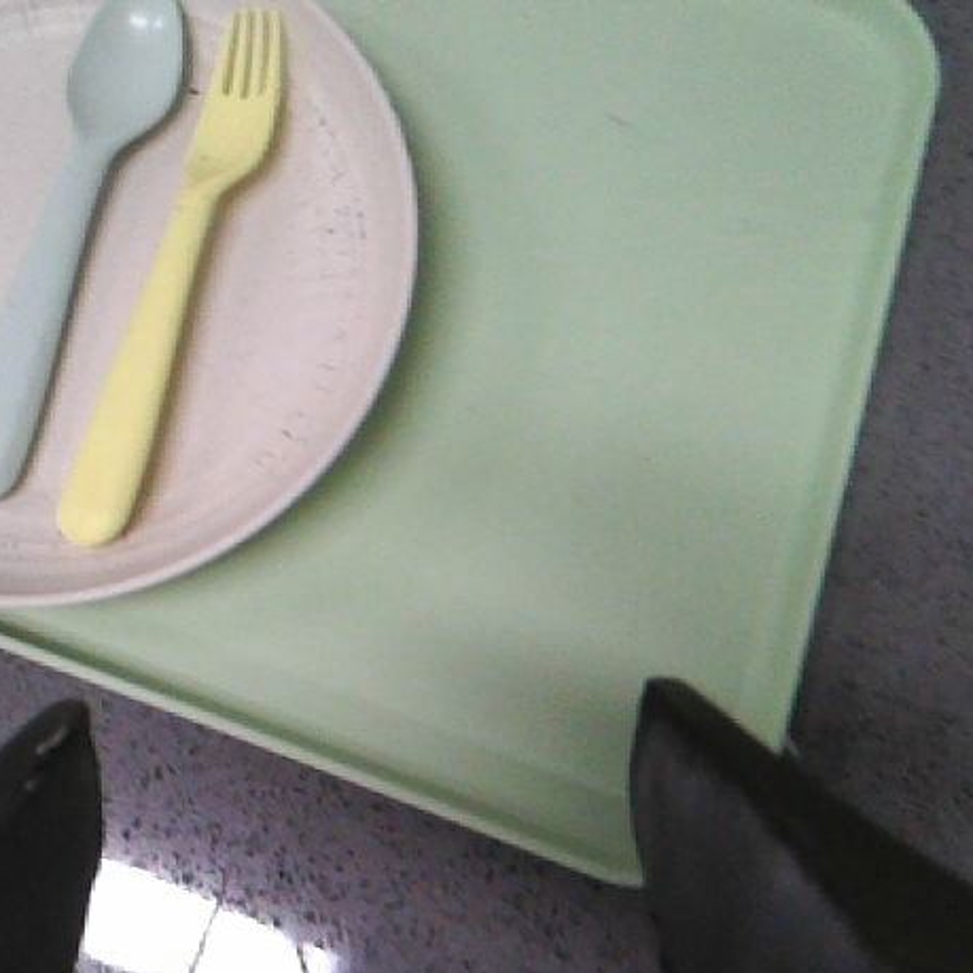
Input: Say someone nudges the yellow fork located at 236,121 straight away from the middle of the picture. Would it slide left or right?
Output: Left.
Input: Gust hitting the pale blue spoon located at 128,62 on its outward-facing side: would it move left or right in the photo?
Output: Right.
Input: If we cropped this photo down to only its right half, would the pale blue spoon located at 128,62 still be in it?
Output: No.
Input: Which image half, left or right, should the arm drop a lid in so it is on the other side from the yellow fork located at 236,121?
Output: Right.
